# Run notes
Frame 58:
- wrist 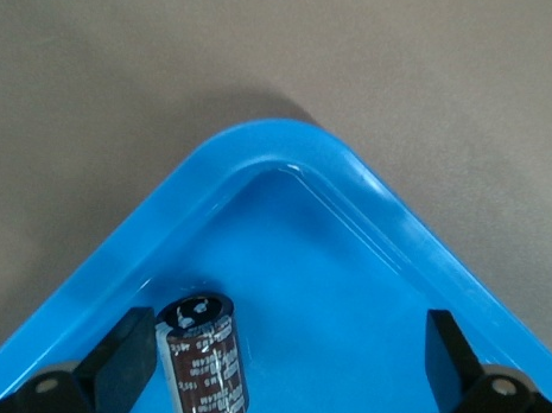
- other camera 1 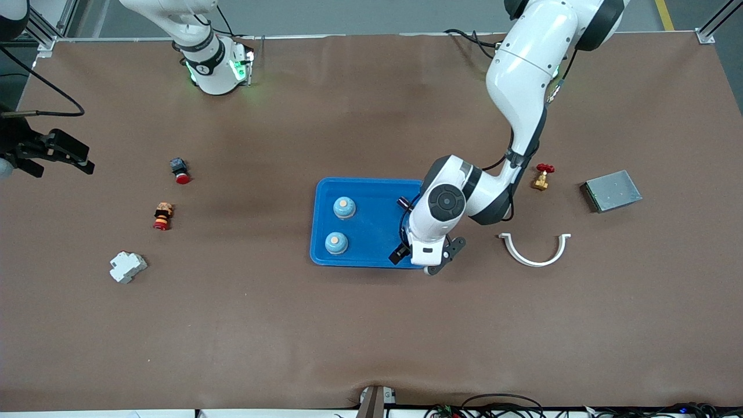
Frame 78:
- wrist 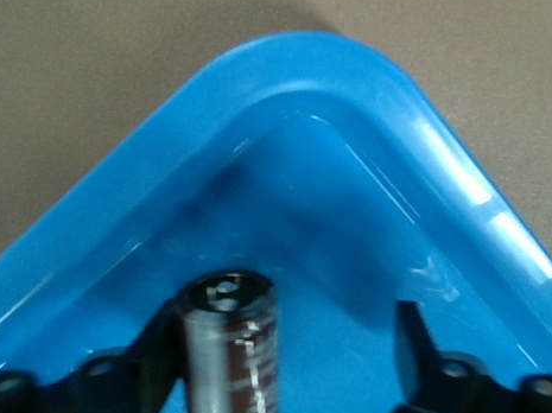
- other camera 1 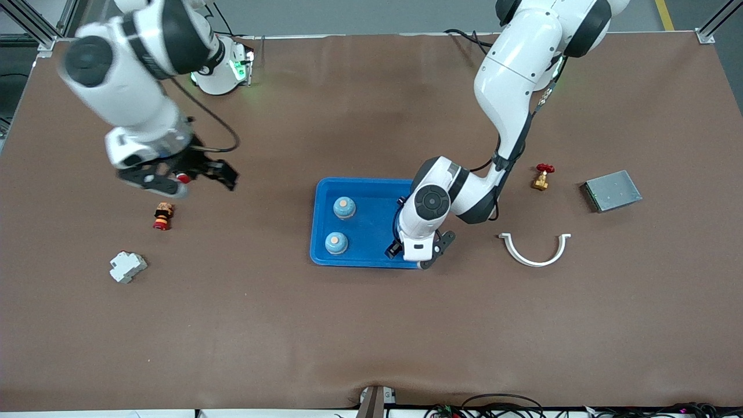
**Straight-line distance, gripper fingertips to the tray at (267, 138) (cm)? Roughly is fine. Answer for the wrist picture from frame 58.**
7 cm.

